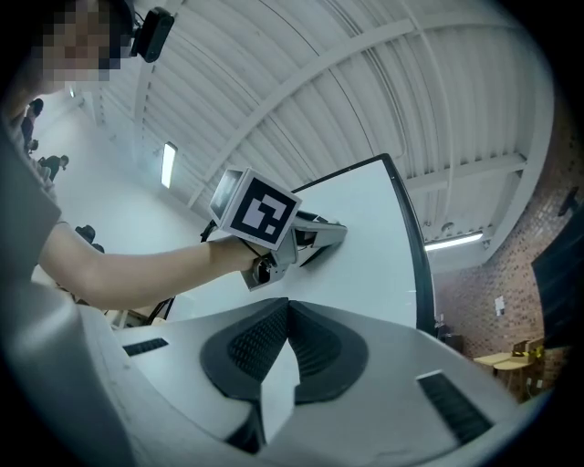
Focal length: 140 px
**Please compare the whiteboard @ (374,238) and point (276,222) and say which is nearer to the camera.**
Point (276,222)

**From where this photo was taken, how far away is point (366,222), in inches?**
Roughly 8.8 inches

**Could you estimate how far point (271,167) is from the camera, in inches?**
Roughly 66.1 inches

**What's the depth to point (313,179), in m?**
Roughly 1.683 meters

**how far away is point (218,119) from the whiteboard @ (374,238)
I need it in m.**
Roughly 1.917 meters

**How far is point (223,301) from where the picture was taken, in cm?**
Roughly 36.2 centimeters

